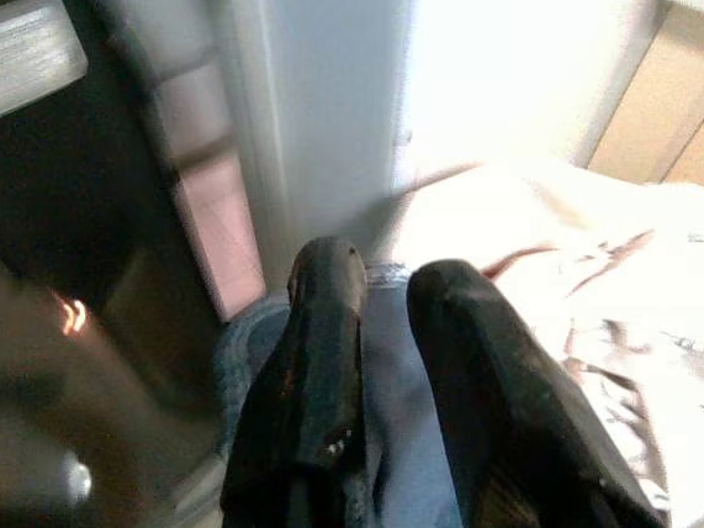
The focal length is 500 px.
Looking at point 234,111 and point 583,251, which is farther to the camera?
point 234,111

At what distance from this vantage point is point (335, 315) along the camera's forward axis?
0.248 feet

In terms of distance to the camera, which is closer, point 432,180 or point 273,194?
point 432,180

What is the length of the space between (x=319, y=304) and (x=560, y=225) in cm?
21.8

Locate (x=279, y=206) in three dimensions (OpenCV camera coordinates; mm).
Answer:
(-55, -44, 377)

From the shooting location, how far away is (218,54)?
32.3 centimetres

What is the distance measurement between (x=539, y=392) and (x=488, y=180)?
0.22 m

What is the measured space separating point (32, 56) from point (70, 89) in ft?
0.09

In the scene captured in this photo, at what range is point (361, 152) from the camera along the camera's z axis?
0.26 metres

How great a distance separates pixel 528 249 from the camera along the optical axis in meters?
0.26

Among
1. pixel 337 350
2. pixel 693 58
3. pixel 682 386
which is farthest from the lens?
pixel 693 58

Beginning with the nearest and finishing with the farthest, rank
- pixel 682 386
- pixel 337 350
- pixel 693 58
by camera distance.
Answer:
pixel 337 350 → pixel 682 386 → pixel 693 58

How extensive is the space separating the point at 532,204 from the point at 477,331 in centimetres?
21.1

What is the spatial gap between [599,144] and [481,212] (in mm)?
171

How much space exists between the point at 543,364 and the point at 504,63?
0.679 ft

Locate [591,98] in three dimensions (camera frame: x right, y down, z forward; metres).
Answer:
(0.150, -0.104, 0.309)

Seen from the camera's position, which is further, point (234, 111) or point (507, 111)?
point (234, 111)

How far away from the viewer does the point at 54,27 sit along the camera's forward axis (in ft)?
0.89

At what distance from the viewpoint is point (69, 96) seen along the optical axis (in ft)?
0.98

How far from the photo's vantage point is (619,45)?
0.947 feet

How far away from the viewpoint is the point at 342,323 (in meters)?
0.07

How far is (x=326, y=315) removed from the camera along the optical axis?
0.247 ft

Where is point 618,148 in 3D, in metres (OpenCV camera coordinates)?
(0.198, -0.086, 0.368)
